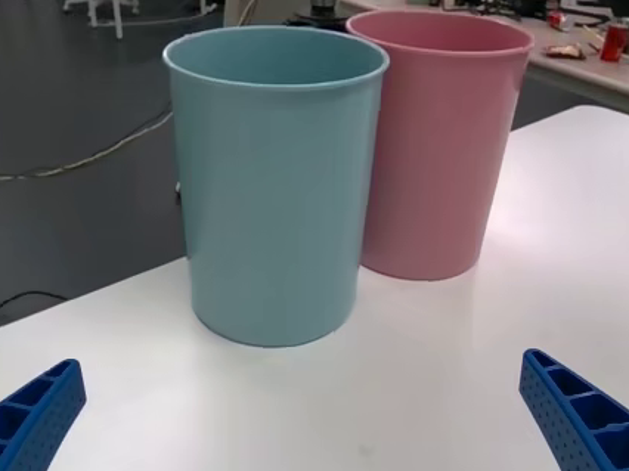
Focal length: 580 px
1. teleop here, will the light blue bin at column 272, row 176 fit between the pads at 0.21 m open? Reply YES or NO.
YES
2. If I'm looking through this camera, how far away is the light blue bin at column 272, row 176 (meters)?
0.388
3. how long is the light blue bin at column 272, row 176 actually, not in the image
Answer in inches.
10.6
